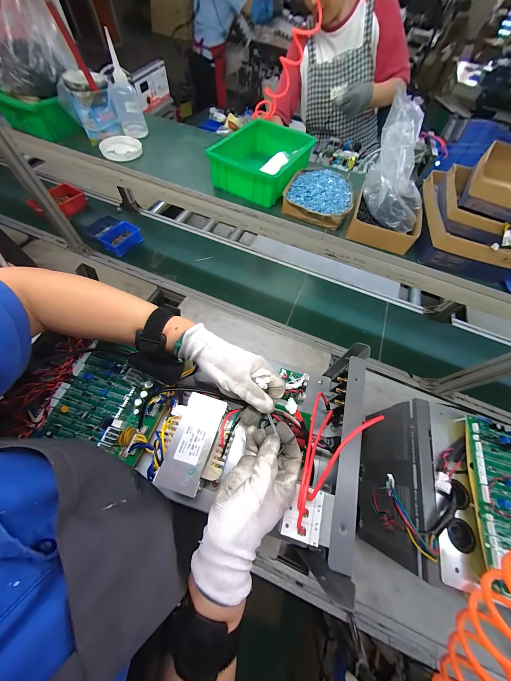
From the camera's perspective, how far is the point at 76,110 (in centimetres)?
54.5

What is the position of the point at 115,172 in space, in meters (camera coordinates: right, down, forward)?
(-0.373, -0.446, 0.589)

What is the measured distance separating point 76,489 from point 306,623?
1501mm

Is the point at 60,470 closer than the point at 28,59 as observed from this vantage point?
Yes

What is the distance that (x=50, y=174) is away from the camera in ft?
3.914

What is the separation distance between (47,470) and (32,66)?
880 millimetres

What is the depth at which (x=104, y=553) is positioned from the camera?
0.173 m

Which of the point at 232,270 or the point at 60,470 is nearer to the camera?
the point at 60,470

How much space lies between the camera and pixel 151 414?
14.11 inches

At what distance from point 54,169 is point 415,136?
162.1cm

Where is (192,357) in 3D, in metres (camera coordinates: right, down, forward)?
(-0.079, 0.021, 0.277)

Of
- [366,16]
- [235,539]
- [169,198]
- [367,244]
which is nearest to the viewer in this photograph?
[235,539]

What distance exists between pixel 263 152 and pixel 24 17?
22.92 inches

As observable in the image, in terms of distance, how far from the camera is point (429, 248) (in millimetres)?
439

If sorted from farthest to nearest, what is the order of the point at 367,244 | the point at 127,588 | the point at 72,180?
the point at 72,180, the point at 367,244, the point at 127,588

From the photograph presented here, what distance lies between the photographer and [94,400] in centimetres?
37.1

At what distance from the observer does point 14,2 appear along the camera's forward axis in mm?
460

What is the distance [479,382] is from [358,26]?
131.2 centimetres

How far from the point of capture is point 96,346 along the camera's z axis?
414mm

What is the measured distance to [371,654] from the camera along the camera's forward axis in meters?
0.664

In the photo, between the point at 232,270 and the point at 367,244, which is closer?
the point at 367,244

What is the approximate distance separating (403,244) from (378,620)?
841 millimetres

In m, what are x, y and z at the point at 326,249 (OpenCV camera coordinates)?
(0.170, -0.217, 0.528)
